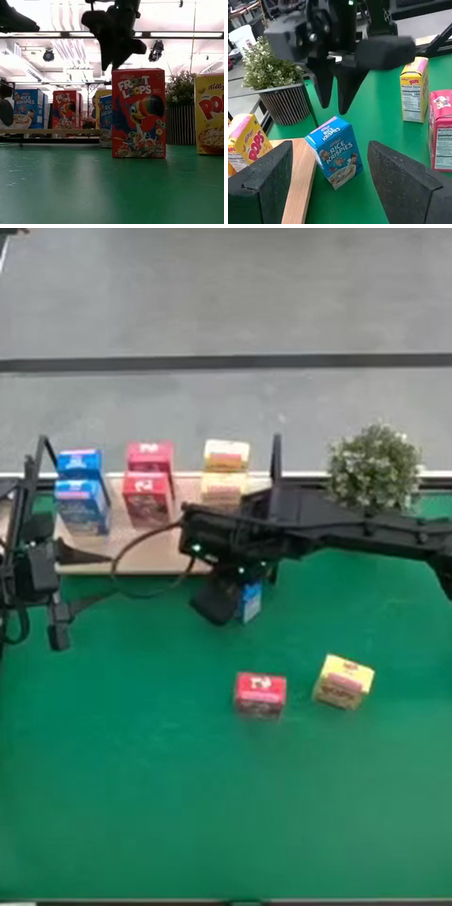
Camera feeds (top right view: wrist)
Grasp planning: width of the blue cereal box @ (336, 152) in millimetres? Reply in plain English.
The breadth of the blue cereal box @ (336, 152) is about 77 mm.
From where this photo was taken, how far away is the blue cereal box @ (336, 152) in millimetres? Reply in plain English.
The blue cereal box @ (336, 152) appears at a camera distance of 339 mm.
